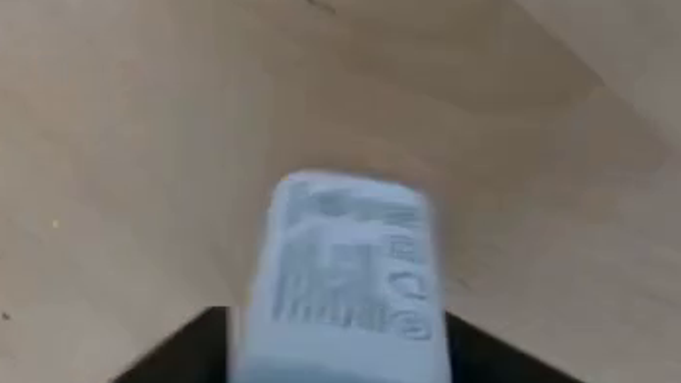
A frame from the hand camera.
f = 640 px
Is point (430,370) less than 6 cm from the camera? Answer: No.
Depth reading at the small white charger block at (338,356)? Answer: Around 7.8 cm.
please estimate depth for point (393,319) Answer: Around 8.5 cm.
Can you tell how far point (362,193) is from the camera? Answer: Around 10.9 cm.
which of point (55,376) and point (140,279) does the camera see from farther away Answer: Point (55,376).
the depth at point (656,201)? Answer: Around 11.0 cm.
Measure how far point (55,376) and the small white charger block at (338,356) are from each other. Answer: Around 12.0 cm.
